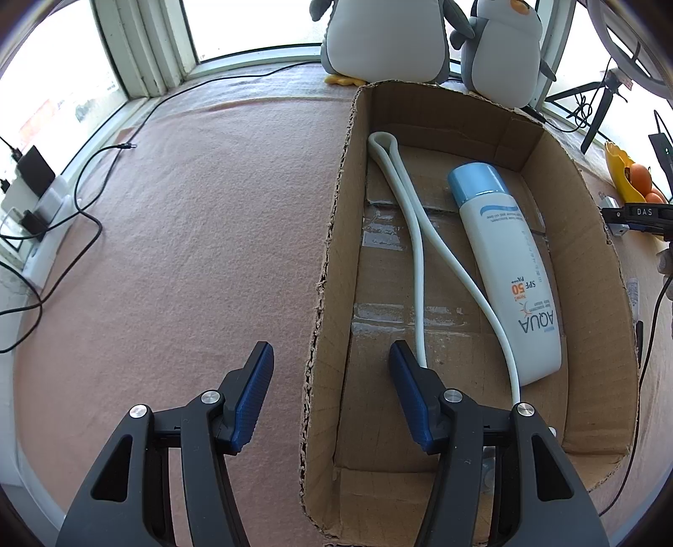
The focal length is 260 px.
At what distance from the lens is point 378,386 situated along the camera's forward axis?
121 millimetres

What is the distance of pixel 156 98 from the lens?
32.4 centimetres

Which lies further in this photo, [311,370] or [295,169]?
[295,169]

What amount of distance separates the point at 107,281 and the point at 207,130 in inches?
7.66

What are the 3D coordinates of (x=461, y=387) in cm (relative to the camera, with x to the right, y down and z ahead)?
(6.9, 5.7, 11.7)

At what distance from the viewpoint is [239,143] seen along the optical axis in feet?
0.711

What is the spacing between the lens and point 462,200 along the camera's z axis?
0.145m

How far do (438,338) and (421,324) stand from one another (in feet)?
0.045

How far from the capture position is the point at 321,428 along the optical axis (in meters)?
0.077

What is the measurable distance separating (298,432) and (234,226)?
138 millimetres

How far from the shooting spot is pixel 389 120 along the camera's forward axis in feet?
0.603

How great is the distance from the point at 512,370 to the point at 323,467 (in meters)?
0.102

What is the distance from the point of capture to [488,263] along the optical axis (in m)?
0.126

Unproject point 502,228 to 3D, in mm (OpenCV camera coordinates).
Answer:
(100, -30, 125)

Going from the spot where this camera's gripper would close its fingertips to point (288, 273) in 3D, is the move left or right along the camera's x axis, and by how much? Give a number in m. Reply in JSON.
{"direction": "left", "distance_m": 0.026}

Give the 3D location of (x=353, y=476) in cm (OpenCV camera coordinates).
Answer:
(1.1, 9.5, 9.9)

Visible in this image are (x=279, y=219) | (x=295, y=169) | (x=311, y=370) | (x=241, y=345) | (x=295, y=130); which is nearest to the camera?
(x=311, y=370)

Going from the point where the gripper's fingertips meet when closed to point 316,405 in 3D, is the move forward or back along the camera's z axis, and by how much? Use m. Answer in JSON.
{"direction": "back", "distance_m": 0.059}

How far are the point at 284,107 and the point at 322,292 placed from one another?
264 millimetres

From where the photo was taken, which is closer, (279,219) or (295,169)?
(279,219)

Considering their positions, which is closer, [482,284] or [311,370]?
[311,370]

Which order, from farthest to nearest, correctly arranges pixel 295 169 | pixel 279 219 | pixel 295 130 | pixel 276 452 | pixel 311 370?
pixel 295 130 → pixel 295 169 → pixel 279 219 → pixel 276 452 → pixel 311 370

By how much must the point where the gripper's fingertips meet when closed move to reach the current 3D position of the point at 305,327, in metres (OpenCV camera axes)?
(-0.014, -0.009, 0.010)

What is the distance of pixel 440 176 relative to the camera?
18.2 centimetres

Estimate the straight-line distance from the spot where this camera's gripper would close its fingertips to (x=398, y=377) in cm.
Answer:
4.0

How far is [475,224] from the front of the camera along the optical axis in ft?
0.445

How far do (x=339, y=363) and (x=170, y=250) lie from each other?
0.487ft
